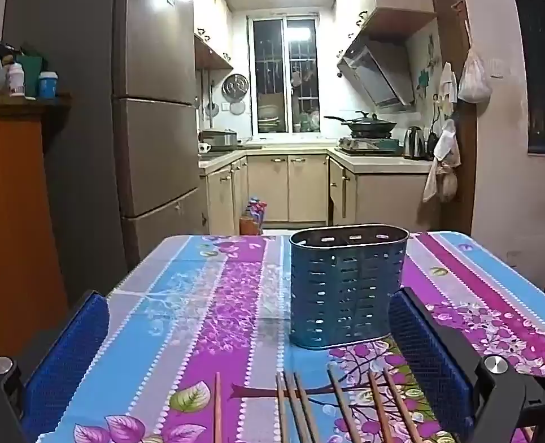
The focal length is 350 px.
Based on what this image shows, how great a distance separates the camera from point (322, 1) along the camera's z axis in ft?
10.183

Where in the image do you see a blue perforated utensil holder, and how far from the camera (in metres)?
(347, 285), 0.409 metres

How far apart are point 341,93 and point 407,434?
3.690m

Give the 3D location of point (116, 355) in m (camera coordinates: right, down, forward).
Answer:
(-0.200, 0.181, 0.401)

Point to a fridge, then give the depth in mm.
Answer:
(130,87), 885 mm

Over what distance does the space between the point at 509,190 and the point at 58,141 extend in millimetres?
2023

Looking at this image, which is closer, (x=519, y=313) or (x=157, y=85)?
(x=519, y=313)

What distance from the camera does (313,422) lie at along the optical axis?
0.304m

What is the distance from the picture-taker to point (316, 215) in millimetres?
3439

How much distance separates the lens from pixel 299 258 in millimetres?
409

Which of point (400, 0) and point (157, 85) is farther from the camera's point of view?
point (400, 0)

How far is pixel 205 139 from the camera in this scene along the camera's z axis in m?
3.159

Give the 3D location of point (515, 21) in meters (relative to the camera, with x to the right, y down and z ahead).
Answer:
(1.336, -1.007, 1.284)

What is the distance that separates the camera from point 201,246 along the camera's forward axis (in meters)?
0.810

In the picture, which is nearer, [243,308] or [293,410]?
[293,410]

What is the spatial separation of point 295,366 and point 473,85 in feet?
5.051

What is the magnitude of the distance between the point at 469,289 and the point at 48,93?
3.734 feet

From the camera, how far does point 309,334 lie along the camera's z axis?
429 mm

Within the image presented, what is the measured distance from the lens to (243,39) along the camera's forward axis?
346.3 cm
